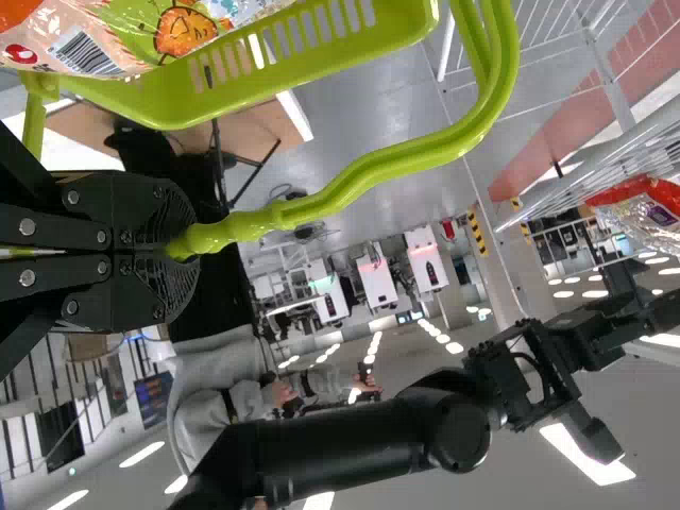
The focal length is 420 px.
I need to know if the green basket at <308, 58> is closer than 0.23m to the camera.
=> no
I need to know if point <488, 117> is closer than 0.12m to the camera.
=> no
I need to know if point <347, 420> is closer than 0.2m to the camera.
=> no
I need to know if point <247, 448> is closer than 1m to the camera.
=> yes
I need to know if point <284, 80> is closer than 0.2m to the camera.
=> no
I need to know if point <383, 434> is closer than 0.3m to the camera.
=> no
